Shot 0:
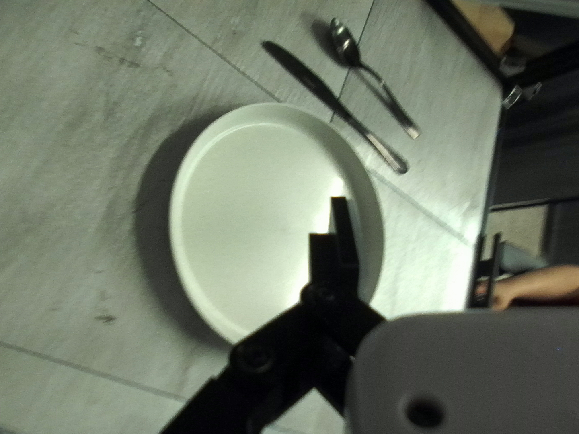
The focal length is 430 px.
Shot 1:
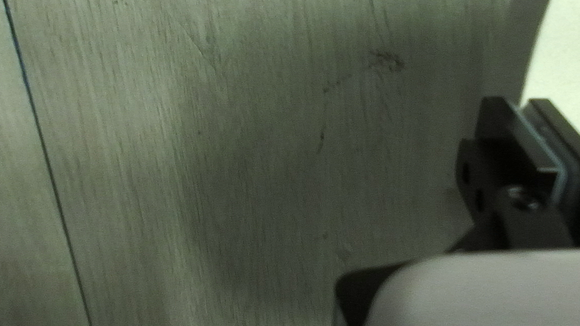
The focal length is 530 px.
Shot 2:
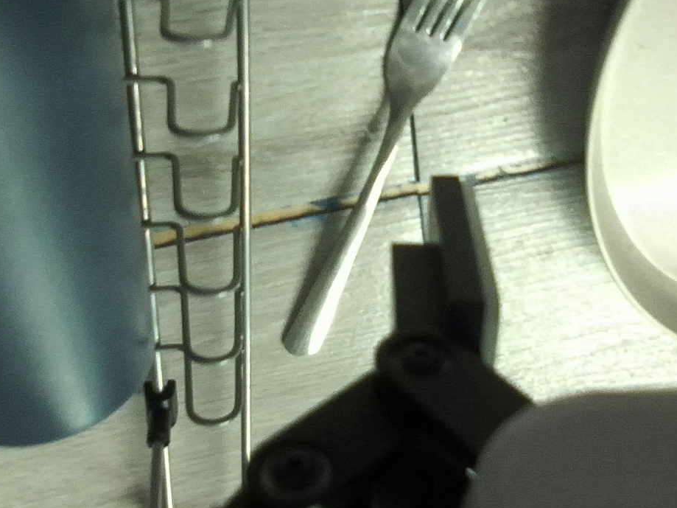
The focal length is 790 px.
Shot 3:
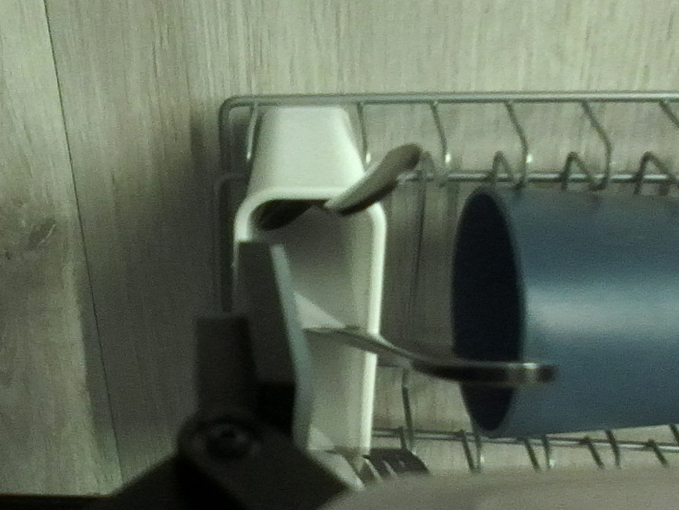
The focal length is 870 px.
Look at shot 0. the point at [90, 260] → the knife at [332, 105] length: 32 cm
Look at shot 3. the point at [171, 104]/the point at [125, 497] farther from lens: the point at [171, 104]
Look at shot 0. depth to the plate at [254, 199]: 44 cm
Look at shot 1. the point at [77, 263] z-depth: 36 cm
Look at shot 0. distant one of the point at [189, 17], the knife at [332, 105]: the knife at [332, 105]
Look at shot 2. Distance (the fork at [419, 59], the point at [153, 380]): 17 cm
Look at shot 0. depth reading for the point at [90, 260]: 35 cm
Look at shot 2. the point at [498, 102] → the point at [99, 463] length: 23 cm
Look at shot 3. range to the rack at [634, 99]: 35 cm
